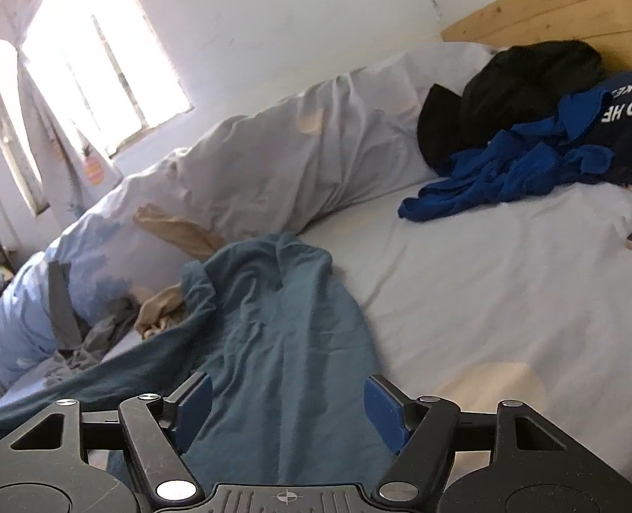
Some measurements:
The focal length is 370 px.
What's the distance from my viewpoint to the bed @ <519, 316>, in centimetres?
29.4 cm
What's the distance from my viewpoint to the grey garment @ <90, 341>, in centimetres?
67.9 cm
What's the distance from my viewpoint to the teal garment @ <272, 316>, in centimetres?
47.8 cm
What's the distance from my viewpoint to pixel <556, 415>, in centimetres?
19.1 cm
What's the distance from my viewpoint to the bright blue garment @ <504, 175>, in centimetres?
56.3 cm
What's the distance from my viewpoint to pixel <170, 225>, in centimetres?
78.0 cm
